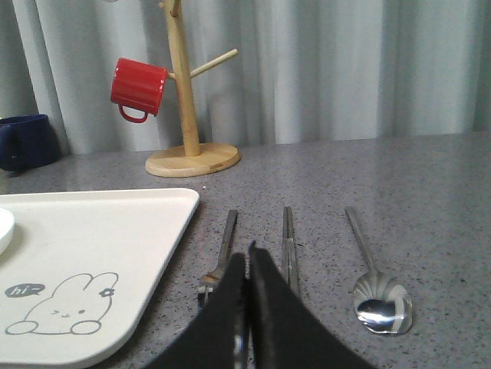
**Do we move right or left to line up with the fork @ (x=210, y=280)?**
left

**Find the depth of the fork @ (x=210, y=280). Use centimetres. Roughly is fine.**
27

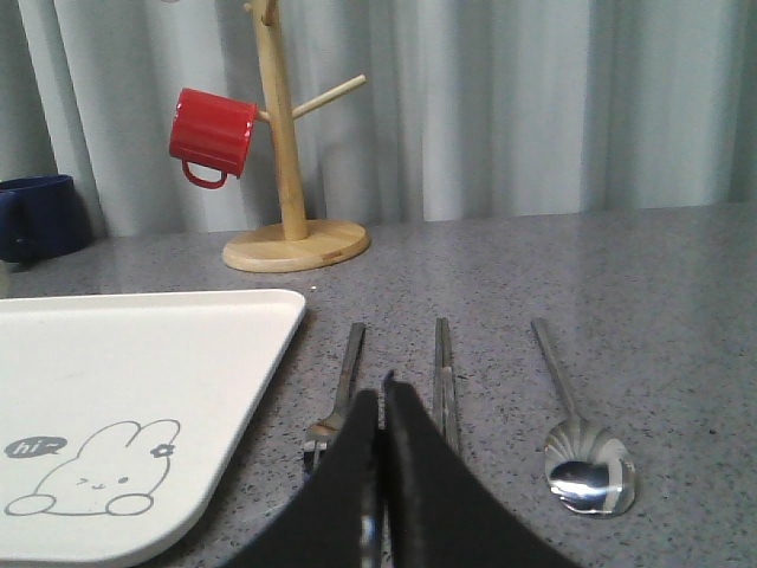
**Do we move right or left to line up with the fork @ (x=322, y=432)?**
left

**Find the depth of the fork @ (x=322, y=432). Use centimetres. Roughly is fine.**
27

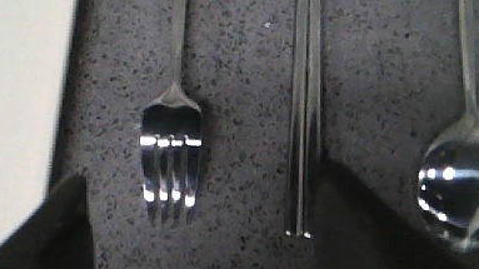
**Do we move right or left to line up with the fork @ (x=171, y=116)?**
left

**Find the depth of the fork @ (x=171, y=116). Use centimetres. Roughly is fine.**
25

